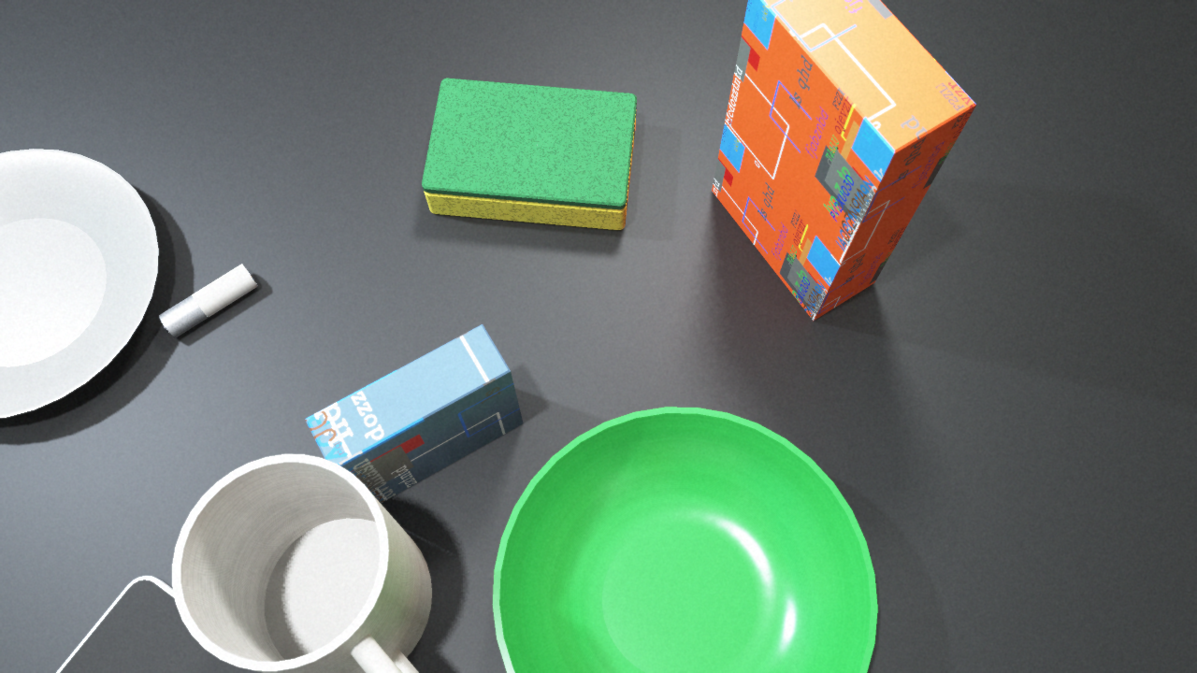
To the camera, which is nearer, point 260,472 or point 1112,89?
point 260,472

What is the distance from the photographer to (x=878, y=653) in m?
0.485

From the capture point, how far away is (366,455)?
1.467 ft

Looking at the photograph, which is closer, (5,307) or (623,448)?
(623,448)

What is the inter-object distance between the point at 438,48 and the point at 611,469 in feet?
0.923

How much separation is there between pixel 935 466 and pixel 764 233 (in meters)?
0.147

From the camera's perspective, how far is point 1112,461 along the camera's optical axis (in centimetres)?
51.9

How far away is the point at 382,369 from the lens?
53.9 centimetres

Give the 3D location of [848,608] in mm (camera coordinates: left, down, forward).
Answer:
(-112, 122, 466)

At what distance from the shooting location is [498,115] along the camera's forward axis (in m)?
0.562

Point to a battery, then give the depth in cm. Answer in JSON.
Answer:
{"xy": [208, 301], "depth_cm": 54.0}

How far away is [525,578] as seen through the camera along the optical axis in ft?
1.558

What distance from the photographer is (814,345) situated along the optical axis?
1.782 ft

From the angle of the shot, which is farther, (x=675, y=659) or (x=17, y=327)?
(x=17, y=327)

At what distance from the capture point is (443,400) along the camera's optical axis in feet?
1.476

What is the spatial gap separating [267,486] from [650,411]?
17.4cm

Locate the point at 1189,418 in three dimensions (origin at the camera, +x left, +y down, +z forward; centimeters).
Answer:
(-30.0, 4.2, 52.7)

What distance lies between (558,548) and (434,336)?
13.3cm
